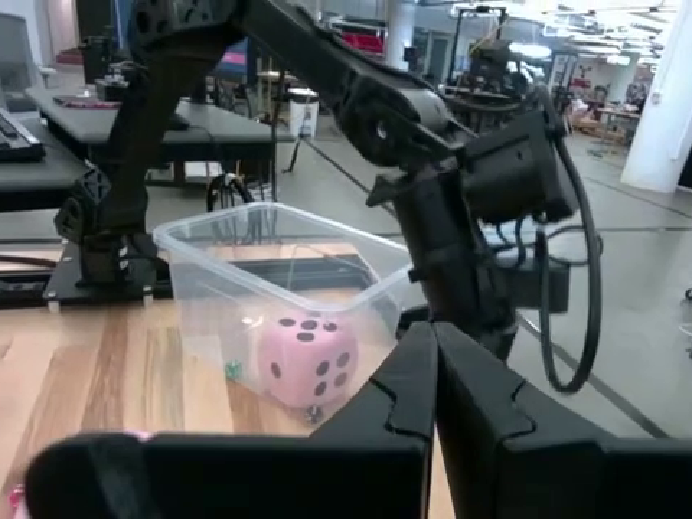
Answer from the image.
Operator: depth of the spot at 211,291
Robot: 49.0 centimetres
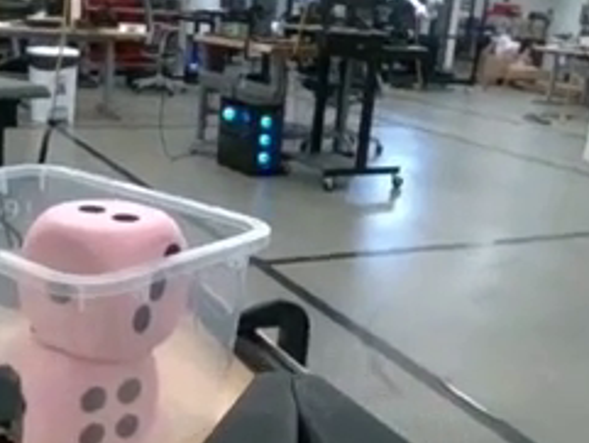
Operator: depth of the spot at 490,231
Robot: 445.0 centimetres
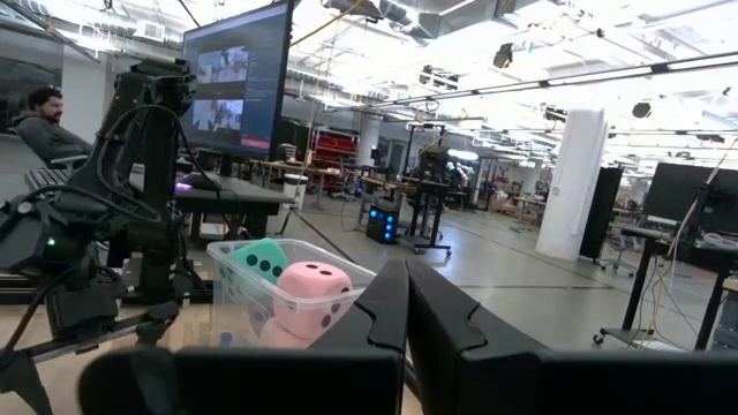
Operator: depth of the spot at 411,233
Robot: 526.5 centimetres
